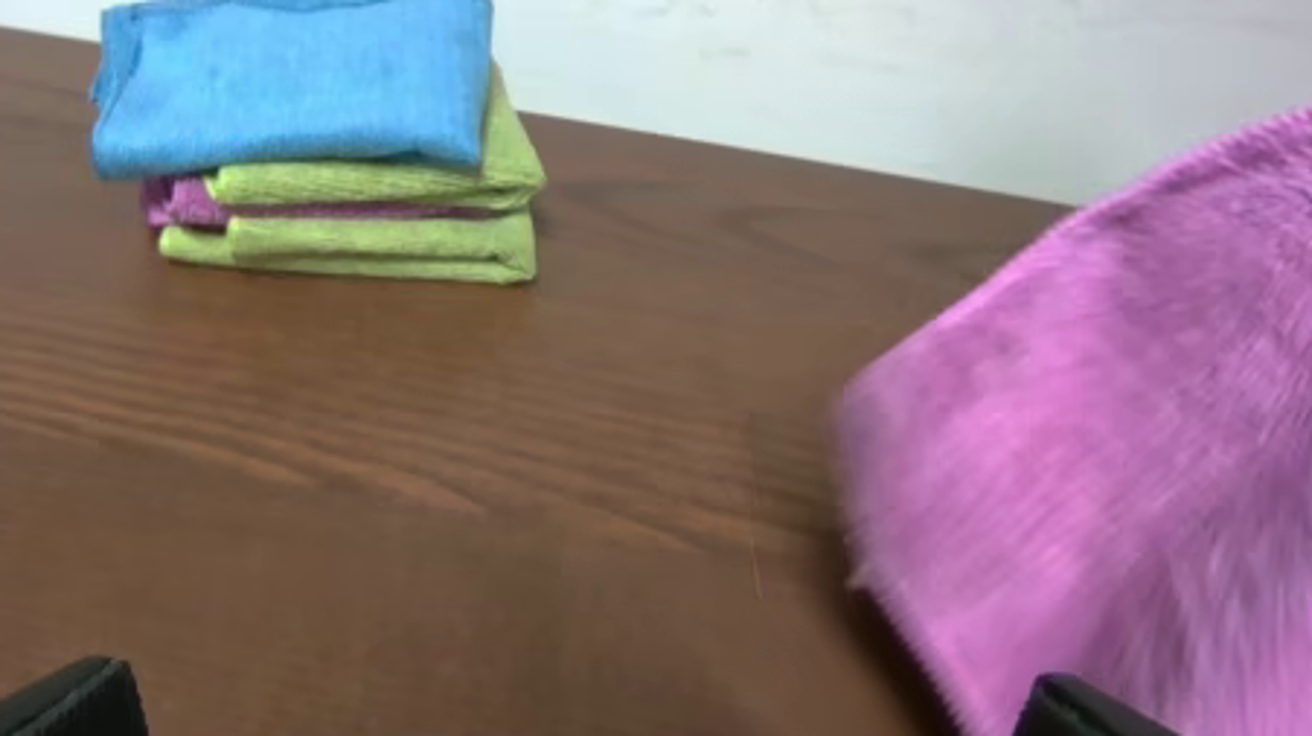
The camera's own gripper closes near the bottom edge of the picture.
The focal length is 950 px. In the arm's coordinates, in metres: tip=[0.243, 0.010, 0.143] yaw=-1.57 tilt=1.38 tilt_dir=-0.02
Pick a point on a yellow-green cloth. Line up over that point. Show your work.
Yellow-green cloth: pixel (432, 248)
Going straight down, the gripper lands: below the image
Error right in the image ≈ -0.046 m
Error up in the image ≈ 0.322 m
Image right, in the arm's axes = (cos(yaw), sin(yaw)) = (cos(-1.57), sin(-1.57)) = (0.001, -1.000)
Image up, in the arm's axes = (-sin(yaw), cos(yaw)) = (1.000, 0.001)
Move = error right · image right + error up · image up = -0.046 · (0.001, -1.000) + 0.322 · (1.000, 0.001) = (0.322, 0.046) m
New position = tip + move = (0.243, 0.010) + (0.322, 0.046) = (0.565, 0.056) m
Length of the move = √(0.322² + 0.046²) = 0.325 m
Lined up already (within 0.02 m)? 0.325 ≥ 0.02, so no
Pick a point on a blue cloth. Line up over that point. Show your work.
Blue cloth: pixel (321, 71)
Going straight down, the gripper lands: below the image
Error right in the image ≈ -0.100 m
Error up in the image ≈ 0.350 m
Image right, in the arm's axes = (cos(yaw), sin(yaw)) = (cos(-1.57), sin(-1.57)) = (0.001, -1.000)
Image up, in the arm's axes = (-sin(yaw), cos(yaw)) = (1.000, 0.001)
Move = error right · image right + error up · image up = -0.100 · (0.001, -1.000) + 0.350 · (1.000, 0.001) = (0.350, 0.100) m
New position = tip + move = (0.243, 0.010) + (0.350, 0.100) = (0.593, 0.110) m
Length of the move = √(0.350² + 0.100²) = 0.364 m
Lined up already (within 0.02 m)? 0.364 ≥ 0.02, so no
